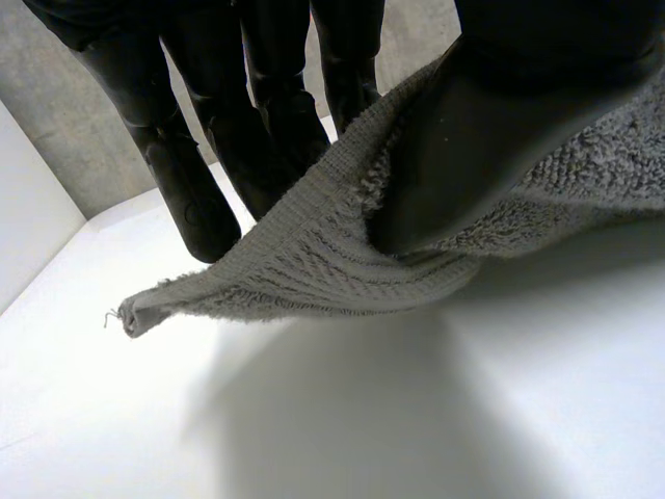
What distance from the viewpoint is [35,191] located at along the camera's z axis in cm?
57.3

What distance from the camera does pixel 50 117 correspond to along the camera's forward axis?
0.618m

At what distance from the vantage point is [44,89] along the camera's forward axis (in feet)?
1.974

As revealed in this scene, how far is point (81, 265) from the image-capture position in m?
0.461

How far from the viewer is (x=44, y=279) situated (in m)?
0.462

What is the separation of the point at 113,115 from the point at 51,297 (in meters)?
0.352

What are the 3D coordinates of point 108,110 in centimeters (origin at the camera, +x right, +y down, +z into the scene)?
(-35.1, -22.2, 63.1)

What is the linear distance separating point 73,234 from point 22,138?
0.511 ft

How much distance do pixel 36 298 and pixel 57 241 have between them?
0.614 ft

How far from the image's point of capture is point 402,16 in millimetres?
666

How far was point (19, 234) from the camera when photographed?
1.659 ft

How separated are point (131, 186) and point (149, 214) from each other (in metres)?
0.180

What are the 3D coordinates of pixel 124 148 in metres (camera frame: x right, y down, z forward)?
(-0.340, -0.170, 0.658)

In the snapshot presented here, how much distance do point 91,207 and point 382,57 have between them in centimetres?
55.2

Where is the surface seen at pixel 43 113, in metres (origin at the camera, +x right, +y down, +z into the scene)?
(-0.441, -0.211, 0.614)

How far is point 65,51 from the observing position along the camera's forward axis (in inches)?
23.18

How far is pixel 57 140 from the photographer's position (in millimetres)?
633
